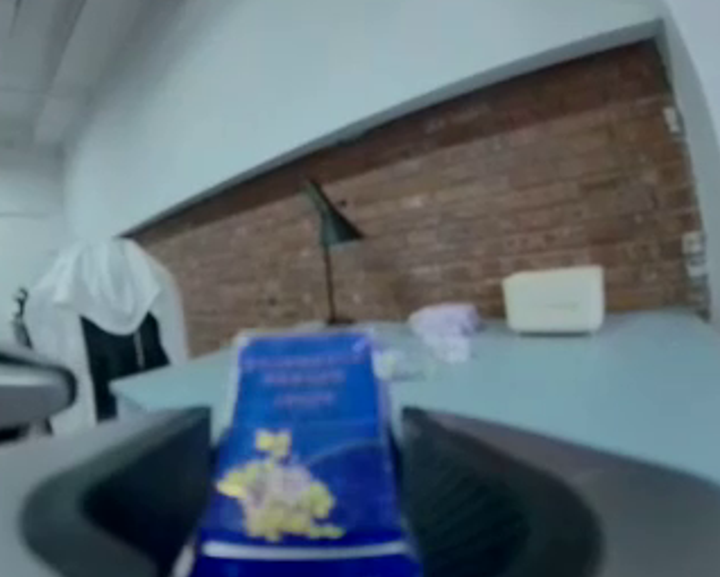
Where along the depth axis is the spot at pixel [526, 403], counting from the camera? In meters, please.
0.458 m

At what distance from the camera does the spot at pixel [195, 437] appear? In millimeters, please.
87 mm

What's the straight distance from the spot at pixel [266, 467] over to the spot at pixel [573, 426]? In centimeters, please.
41.4 cm

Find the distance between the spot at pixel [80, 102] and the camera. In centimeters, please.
254.0 cm

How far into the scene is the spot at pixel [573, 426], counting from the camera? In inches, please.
14.8 in

